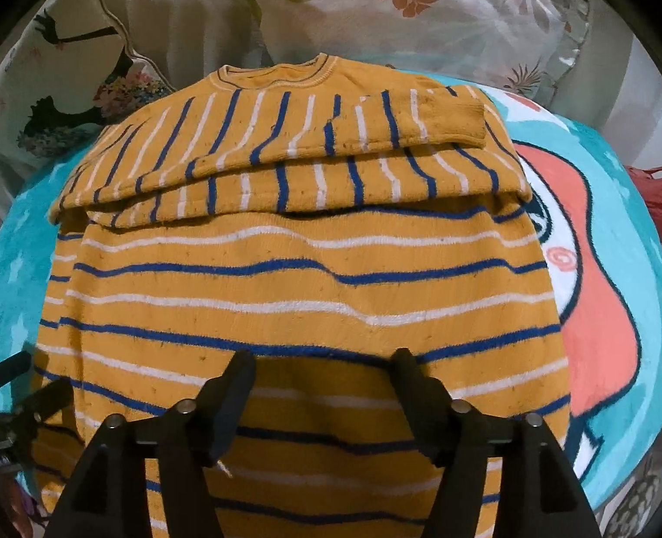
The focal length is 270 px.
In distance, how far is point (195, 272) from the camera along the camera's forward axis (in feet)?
0.438

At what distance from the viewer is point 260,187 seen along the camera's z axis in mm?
141

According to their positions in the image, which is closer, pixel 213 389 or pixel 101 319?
pixel 213 389

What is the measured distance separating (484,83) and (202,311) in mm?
421

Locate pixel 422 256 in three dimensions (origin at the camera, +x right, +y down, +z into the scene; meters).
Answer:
(0.048, -0.007, 0.136)

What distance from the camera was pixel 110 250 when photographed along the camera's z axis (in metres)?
0.143

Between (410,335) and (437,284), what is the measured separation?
3.1cm

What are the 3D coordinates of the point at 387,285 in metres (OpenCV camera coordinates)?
(0.028, 0.008, 0.129)

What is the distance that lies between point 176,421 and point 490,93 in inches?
16.26

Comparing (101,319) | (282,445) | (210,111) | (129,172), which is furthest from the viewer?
(210,111)

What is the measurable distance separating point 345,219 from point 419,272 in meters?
0.049

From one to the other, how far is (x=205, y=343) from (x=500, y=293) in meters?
0.151

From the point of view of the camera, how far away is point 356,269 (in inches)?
5.25

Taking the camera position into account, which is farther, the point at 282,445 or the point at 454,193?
the point at 454,193

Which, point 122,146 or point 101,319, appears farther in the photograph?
point 122,146

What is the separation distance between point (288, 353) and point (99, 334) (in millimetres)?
121

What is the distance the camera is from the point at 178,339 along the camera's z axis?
116 millimetres

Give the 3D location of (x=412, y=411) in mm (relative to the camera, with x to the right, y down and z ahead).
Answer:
(26, 44, 73)

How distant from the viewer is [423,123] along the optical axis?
147 millimetres

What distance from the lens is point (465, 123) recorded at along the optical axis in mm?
149

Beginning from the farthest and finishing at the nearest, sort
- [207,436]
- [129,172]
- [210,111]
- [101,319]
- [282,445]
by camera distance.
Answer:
1. [210,111]
2. [129,172]
3. [101,319]
4. [282,445]
5. [207,436]

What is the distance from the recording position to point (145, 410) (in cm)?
9.5

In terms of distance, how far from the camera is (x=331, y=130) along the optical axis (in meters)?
0.141
